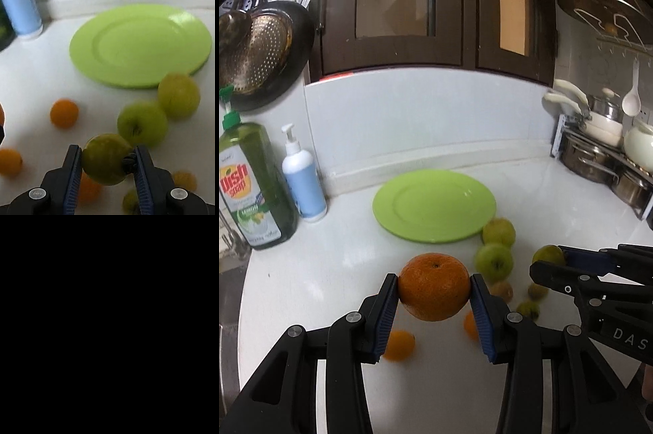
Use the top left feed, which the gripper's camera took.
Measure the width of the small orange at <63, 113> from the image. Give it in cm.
approx. 3.4cm

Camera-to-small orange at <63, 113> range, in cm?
approx. 25.3cm

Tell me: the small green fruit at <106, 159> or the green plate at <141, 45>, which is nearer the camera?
the small green fruit

